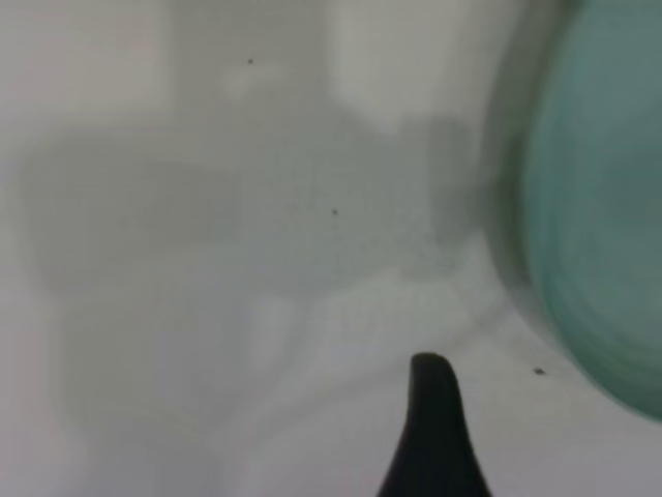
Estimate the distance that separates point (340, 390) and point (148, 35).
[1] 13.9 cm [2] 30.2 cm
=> 1
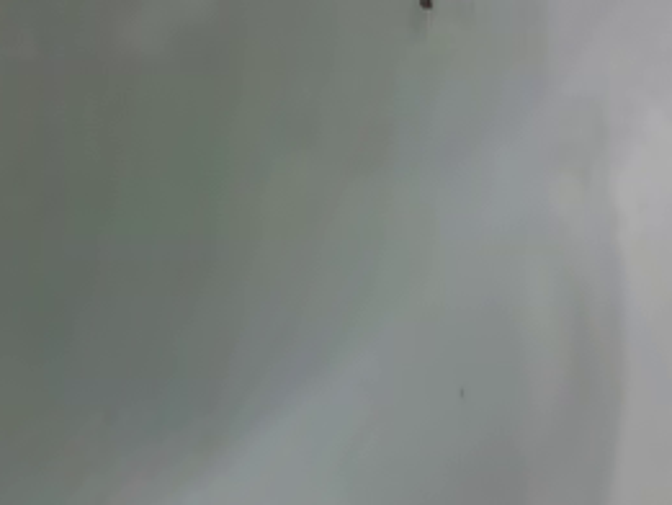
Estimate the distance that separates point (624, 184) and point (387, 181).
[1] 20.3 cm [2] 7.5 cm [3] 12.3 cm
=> 2
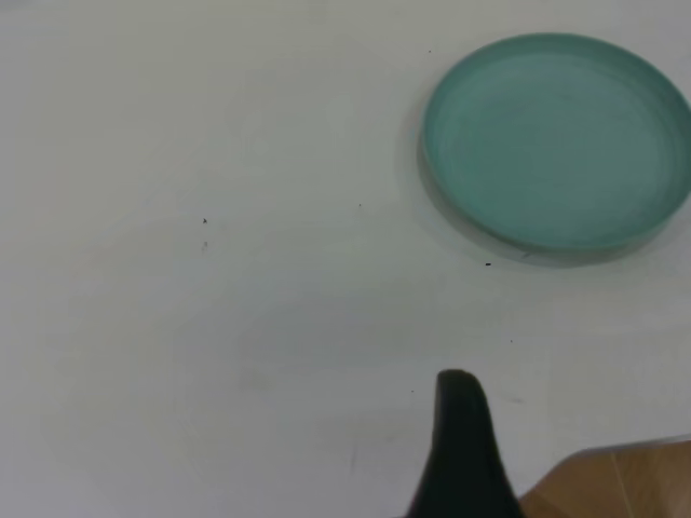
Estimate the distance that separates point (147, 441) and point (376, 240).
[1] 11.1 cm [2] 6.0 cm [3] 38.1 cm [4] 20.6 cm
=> 4
